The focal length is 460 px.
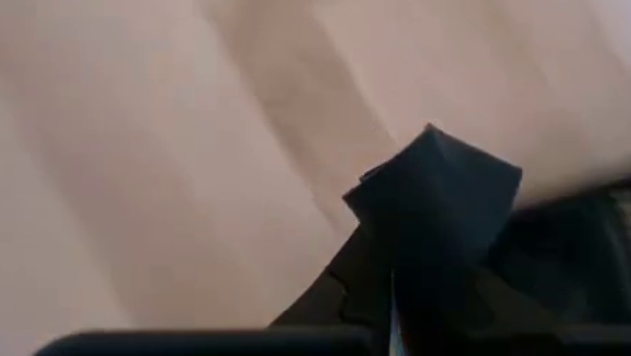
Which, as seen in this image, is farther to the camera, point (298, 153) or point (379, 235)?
point (298, 153)

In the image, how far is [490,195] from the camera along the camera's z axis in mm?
81

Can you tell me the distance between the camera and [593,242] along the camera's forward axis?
22.9 cm

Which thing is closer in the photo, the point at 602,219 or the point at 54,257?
the point at 54,257

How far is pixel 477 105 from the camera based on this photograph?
0.761ft

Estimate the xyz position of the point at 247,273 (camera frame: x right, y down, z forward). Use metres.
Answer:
(-0.030, 0.042, 0.210)

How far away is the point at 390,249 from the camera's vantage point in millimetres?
82

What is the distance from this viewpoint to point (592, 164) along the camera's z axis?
23.6cm

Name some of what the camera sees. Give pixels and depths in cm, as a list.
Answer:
- small black clip (435, 192): 7.9 cm

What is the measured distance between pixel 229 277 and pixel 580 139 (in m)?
0.20

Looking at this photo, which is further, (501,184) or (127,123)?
(127,123)

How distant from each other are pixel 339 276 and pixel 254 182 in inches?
5.72

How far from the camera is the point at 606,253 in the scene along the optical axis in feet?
0.75

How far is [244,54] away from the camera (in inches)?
8.66

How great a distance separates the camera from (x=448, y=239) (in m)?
0.08

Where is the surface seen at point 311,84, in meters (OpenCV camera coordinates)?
(-0.002, -0.046, 0.222)

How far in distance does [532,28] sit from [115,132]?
0.22 meters

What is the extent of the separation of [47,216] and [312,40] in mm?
141
